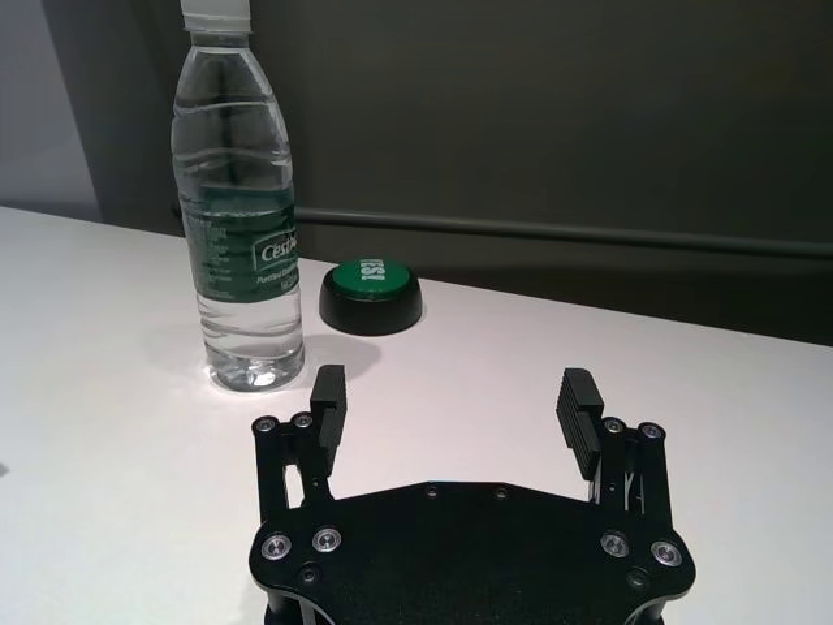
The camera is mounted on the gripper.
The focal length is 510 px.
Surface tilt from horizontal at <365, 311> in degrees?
79

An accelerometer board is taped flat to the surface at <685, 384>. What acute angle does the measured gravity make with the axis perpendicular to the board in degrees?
0

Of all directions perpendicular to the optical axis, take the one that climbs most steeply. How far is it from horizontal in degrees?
62

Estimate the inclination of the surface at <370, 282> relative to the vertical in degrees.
84

